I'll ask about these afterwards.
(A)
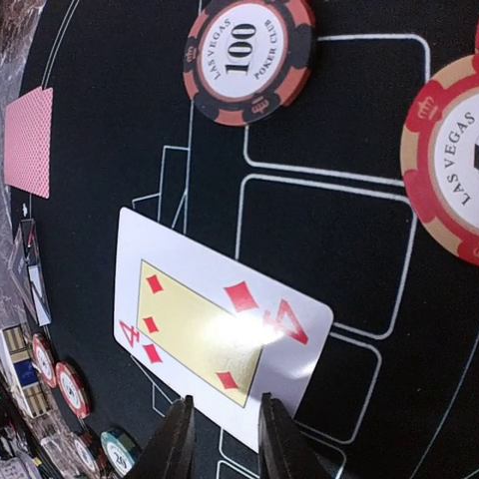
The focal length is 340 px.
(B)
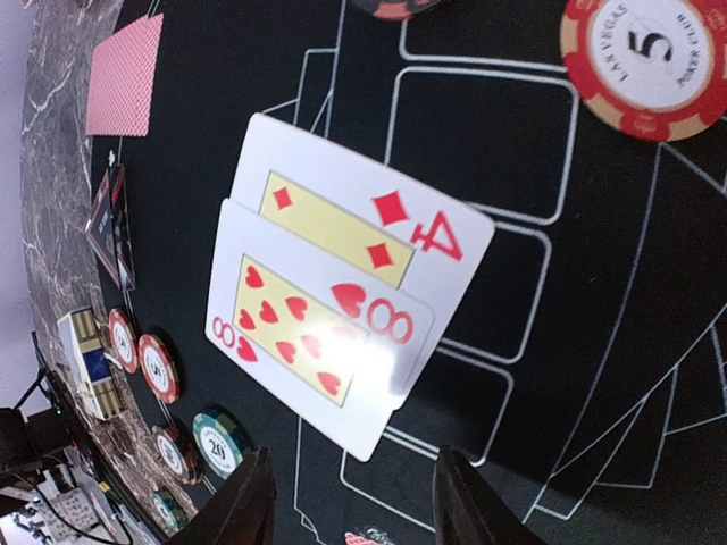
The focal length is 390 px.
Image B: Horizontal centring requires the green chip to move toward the right.
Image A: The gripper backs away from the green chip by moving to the right.
